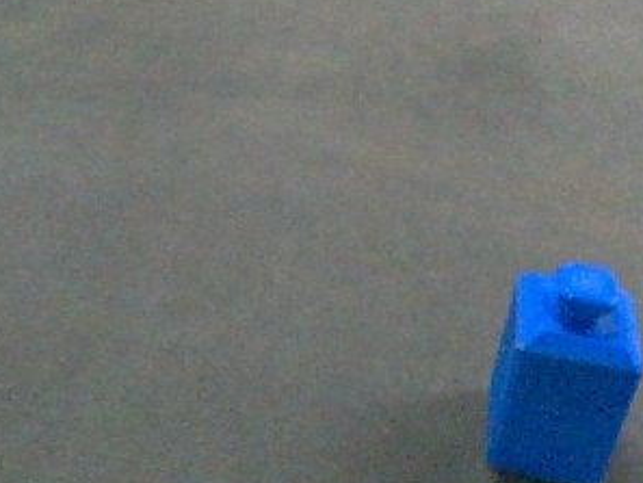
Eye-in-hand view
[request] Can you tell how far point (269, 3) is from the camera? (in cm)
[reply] 80.4 centimetres, roughly.
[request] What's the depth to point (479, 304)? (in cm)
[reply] 46.6 centimetres or so.
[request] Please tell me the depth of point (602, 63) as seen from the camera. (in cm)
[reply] 74.0 centimetres or so.
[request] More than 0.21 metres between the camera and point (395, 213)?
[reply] Yes
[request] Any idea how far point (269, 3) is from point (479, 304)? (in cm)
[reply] About 44.3 centimetres apart.
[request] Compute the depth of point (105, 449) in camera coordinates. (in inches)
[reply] Approximately 14.6 inches.
